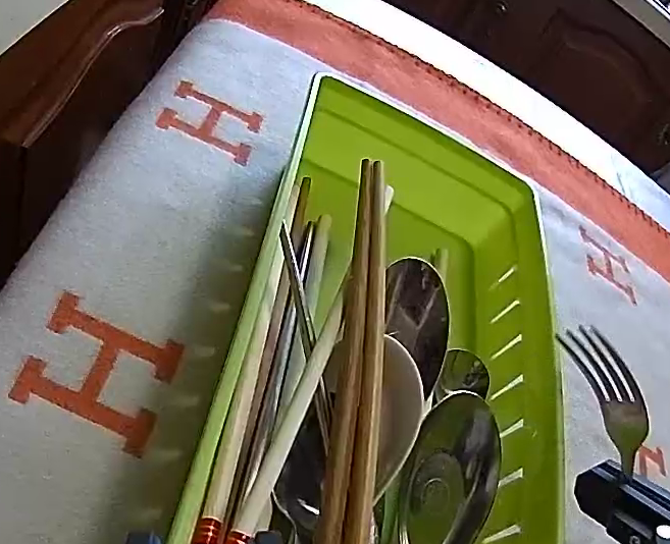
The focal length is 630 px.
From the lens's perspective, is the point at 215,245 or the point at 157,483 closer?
the point at 157,483

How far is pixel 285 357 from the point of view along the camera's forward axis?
7.81 inches

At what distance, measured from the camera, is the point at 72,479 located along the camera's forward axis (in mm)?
161

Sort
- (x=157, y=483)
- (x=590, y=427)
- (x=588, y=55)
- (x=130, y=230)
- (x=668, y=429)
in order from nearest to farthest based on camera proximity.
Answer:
(x=157, y=483) → (x=130, y=230) → (x=590, y=427) → (x=668, y=429) → (x=588, y=55)

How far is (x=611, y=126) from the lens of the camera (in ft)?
3.223

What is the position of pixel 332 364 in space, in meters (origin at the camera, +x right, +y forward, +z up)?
(-0.001, 0.193, -0.028)

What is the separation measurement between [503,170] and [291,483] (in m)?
0.187

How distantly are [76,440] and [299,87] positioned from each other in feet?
0.791

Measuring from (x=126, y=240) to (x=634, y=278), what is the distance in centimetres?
34.1

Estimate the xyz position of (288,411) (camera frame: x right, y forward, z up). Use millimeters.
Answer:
(-13, 181, -41)

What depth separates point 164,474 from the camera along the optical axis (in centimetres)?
17.6

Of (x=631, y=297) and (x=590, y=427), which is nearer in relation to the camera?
(x=590, y=427)

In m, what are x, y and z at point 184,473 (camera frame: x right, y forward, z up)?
(-0.045, 0.179, -0.061)

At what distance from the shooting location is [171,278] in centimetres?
22.2

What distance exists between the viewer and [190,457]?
183 mm

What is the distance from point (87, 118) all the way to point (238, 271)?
205 mm

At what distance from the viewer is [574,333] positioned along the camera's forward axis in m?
0.325

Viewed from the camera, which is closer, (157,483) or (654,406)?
(157,483)

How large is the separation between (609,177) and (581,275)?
0.184 meters

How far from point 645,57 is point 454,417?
3.049ft

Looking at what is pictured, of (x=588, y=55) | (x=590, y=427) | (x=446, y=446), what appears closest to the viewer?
(x=446, y=446)

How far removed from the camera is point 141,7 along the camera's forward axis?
0.407m

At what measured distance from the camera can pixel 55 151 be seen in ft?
1.128
